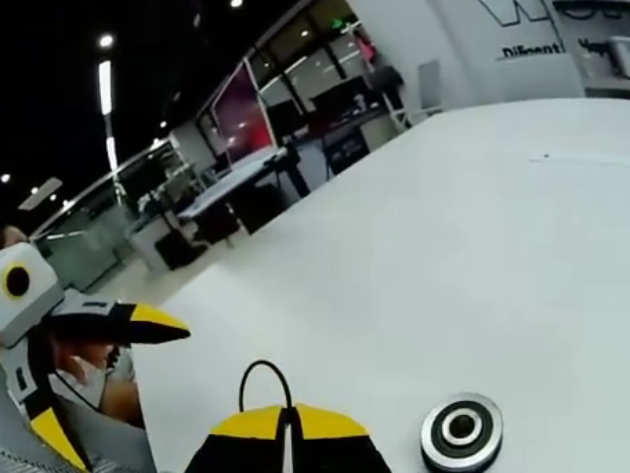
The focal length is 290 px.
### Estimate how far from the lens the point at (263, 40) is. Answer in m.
about 3.417 meters

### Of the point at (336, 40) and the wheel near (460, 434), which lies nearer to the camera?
the wheel near (460, 434)

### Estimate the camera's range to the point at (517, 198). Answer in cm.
about 28.3 centimeters

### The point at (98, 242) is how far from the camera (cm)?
about 394.0 centimeters

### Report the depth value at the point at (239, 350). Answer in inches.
about 10.4 inches

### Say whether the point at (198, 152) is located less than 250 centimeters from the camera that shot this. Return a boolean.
false

